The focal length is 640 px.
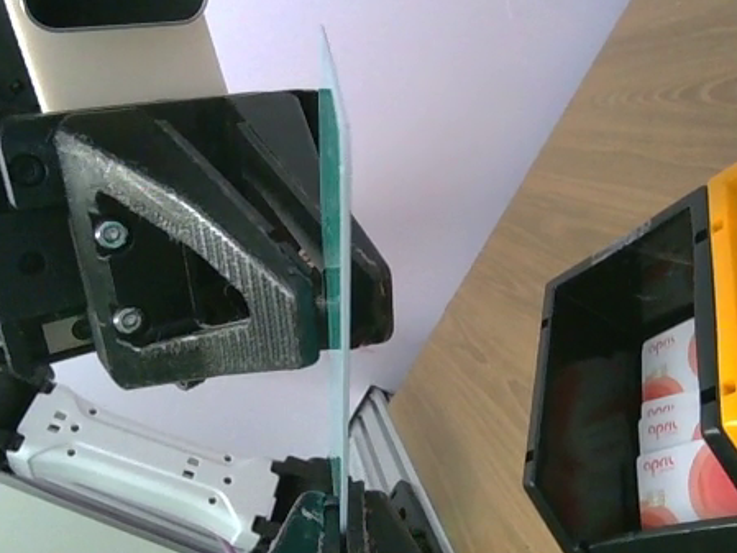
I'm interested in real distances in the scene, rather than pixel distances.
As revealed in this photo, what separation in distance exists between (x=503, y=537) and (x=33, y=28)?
44.3 cm

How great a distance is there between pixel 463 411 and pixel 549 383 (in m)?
0.241

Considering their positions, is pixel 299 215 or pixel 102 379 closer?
pixel 299 215

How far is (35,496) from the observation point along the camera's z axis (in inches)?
31.60

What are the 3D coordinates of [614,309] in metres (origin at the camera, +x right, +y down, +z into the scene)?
(0.158, 0.021, 0.417)

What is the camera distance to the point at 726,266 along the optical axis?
0.297 metres

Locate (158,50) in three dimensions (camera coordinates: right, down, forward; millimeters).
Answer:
(-52, -56, 159)

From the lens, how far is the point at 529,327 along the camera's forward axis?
579 mm

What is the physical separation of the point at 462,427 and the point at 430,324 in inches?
9.57

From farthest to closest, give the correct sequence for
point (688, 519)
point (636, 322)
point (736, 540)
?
point (636, 322)
point (688, 519)
point (736, 540)

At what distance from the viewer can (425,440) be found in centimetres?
65.0

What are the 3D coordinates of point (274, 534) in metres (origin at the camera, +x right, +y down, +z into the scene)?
(-0.069, 0.189, 0.459)

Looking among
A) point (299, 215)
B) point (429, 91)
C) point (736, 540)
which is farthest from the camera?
point (429, 91)

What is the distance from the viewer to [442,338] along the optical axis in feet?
2.409

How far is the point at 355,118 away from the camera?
74.9 centimetres

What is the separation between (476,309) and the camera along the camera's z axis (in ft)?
2.269

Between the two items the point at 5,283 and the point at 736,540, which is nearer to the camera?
the point at 5,283

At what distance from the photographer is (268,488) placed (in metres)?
0.480

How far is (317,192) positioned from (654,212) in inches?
16.93

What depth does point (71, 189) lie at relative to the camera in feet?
0.462

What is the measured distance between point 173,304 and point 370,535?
9.4cm

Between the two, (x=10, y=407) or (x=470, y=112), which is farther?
(x=470, y=112)

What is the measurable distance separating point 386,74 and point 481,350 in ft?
1.094
